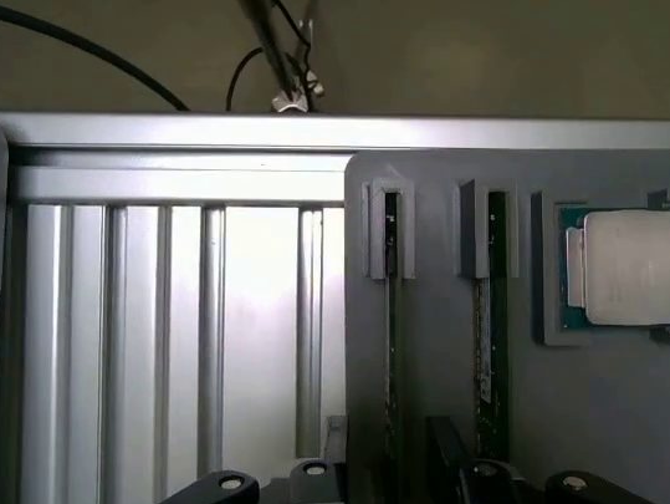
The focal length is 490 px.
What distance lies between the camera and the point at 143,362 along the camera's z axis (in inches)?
7.92

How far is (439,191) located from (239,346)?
0.10 meters

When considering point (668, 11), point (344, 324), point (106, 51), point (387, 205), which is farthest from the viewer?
point (668, 11)

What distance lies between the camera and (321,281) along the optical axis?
0.20 m

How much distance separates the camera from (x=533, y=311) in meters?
0.19

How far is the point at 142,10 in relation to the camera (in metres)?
1.06

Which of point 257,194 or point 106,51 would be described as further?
point 106,51

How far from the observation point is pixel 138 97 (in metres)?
1.06

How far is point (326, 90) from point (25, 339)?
3.039 ft

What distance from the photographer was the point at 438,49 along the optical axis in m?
1.04

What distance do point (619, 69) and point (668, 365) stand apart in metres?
1.08

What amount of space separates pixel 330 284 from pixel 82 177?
0.11 meters

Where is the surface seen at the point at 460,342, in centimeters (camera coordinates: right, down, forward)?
(4.8, 3.5, 18.8)

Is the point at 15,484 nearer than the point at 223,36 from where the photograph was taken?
Yes

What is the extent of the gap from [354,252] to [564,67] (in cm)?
106.0

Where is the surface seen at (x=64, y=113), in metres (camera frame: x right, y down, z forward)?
(-0.111, -0.056, 0.201)

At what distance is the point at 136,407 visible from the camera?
0.660ft

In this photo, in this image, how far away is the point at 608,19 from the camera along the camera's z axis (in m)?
1.04

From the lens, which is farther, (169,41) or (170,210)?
(169,41)

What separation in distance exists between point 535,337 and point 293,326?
0.312 feet

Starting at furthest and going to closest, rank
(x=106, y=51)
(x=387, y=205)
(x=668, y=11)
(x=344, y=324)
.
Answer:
(x=668, y=11) > (x=106, y=51) > (x=344, y=324) > (x=387, y=205)

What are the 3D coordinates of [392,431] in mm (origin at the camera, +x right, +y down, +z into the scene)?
(21, 66, 181)

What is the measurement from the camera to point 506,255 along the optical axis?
163 millimetres
